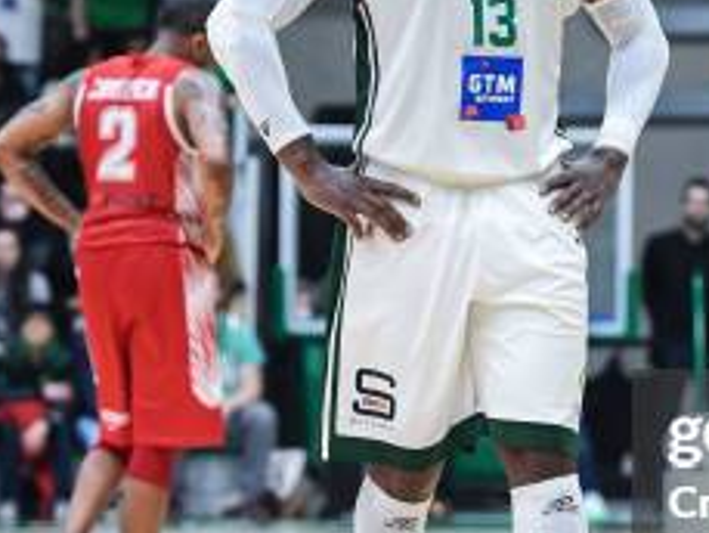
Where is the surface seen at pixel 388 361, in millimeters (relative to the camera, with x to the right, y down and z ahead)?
(71, 198, 7252)

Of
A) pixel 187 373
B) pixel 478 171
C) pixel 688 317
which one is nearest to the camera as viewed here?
pixel 478 171

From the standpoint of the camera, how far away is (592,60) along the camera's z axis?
2115cm

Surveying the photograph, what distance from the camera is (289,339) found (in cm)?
2004

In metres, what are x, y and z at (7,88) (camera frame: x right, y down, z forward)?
(-2.04, -1.05, 20.46)

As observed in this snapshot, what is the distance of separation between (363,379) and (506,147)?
1.88 feet

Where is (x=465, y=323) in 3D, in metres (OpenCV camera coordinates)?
(0.23, 0.12, 7.23)

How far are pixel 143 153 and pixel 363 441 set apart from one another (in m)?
3.47

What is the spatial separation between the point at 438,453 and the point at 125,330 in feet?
11.4

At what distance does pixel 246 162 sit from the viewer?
820 inches

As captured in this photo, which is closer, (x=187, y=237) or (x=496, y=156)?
(x=496, y=156)

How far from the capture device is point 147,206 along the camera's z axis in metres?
10.7

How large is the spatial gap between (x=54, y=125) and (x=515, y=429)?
391 cm

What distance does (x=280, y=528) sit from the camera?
18.0 meters

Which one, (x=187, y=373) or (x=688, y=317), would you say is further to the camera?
(x=688, y=317)

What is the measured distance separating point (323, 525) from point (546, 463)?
36.6 feet

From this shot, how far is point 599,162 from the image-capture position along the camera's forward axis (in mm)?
7241

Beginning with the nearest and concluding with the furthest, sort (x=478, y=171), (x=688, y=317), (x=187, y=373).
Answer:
(x=478, y=171) < (x=187, y=373) < (x=688, y=317)

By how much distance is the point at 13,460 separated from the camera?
1855cm

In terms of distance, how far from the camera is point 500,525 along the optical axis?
18366mm

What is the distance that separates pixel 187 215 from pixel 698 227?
8.88 m

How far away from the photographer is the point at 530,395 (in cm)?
717
